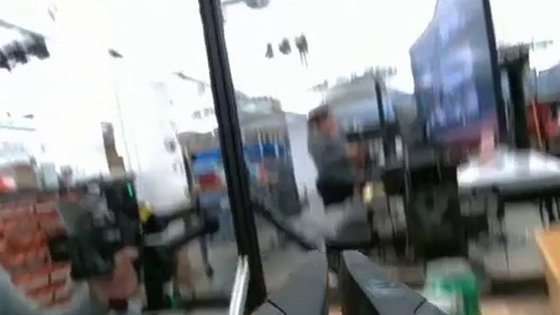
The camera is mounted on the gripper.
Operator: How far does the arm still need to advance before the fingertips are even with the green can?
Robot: approximately 0.317 m
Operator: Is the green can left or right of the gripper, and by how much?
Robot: right 0.173 m
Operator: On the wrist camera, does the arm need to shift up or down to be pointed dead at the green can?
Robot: down
